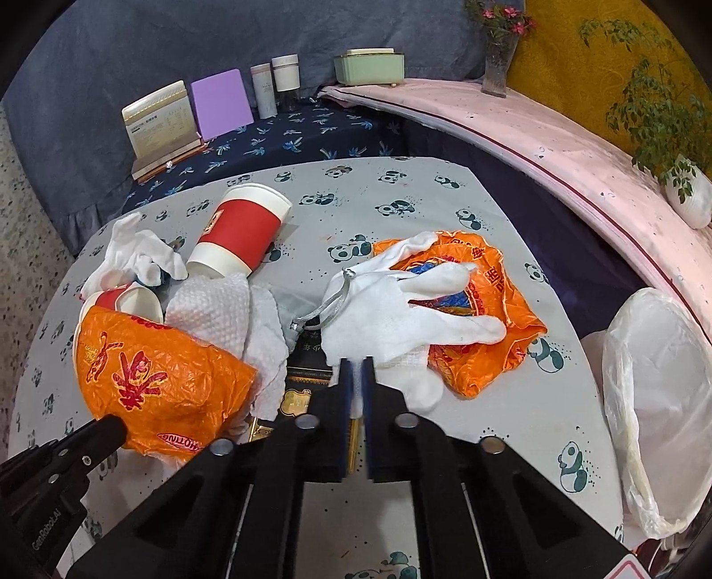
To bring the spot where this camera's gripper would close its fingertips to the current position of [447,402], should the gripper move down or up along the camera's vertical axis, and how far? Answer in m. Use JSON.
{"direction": "down", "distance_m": 0.021}

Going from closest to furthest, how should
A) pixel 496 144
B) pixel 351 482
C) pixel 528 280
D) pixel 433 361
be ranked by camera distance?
pixel 351 482
pixel 433 361
pixel 528 280
pixel 496 144

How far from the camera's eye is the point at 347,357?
5.19 inches

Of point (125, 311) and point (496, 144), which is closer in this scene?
point (125, 311)

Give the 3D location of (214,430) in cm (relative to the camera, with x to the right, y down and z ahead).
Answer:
(-7.2, 6.6, 11.5)

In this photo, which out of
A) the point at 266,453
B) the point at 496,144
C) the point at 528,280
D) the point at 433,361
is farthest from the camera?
the point at 496,144

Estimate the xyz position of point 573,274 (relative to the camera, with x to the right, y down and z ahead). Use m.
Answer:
(0.417, -0.050, 0.412)

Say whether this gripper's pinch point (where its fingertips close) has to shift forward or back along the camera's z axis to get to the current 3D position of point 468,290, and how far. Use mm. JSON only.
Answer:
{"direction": "forward", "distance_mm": 31}

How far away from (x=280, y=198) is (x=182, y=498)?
0.22 m

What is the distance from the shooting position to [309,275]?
0.21m

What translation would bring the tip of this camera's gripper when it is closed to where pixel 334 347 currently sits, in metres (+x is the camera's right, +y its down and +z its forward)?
(-0.013, -0.013, 0.006)

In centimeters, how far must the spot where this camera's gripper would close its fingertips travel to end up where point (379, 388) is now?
3.2

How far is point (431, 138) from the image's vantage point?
1.930 ft

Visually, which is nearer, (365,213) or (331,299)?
(331,299)

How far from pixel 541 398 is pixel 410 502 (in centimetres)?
9.7

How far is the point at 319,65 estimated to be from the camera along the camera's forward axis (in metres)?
0.65

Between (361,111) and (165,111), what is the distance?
580mm

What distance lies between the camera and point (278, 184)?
30.8cm

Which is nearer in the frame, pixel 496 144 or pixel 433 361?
pixel 433 361

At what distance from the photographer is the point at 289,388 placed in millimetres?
139

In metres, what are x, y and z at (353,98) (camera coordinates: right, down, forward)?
(-0.012, -0.529, 0.587)

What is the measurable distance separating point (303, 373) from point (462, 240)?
134 mm

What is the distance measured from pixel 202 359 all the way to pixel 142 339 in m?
0.04

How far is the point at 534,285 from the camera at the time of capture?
191mm

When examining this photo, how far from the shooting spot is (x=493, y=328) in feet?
0.46

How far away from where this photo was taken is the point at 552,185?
27.2 cm

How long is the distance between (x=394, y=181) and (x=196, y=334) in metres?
0.26
